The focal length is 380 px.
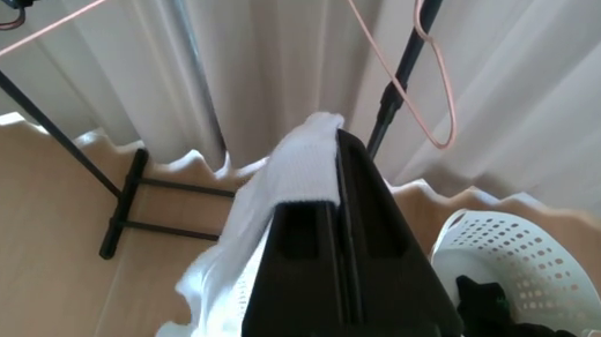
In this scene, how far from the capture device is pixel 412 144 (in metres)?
1.100

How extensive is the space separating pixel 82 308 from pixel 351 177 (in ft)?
4.407

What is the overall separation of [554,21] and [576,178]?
678 mm

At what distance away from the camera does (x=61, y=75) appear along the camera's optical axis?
3.337 feet

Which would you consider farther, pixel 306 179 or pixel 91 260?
pixel 91 260

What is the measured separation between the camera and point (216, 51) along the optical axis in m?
0.817

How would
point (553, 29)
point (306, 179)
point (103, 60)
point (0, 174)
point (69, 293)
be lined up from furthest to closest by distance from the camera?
point (0, 174) > point (69, 293) > point (103, 60) > point (553, 29) > point (306, 179)

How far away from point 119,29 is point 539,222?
4.720 feet

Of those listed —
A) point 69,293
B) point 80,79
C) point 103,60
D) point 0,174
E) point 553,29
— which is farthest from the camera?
point 0,174

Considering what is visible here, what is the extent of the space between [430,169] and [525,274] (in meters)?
0.416

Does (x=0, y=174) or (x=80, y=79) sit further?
(x=0, y=174)

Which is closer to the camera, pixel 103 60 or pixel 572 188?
pixel 103 60

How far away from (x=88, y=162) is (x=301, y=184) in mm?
1114

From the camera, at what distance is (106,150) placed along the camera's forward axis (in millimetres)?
1407

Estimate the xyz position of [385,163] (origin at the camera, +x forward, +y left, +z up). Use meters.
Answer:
(1.273, -0.287, 0.019)

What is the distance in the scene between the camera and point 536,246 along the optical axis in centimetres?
104.7

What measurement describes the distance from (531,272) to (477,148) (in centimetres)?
41.1

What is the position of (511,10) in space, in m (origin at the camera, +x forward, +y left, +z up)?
(0.627, -0.358, 0.267)

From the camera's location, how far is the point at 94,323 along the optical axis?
3.806 feet

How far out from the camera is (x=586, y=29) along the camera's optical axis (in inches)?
25.17

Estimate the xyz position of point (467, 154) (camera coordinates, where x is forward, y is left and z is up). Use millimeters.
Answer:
(1092, -485, 43)

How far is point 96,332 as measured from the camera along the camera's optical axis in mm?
1150

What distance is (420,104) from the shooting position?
3.115 ft
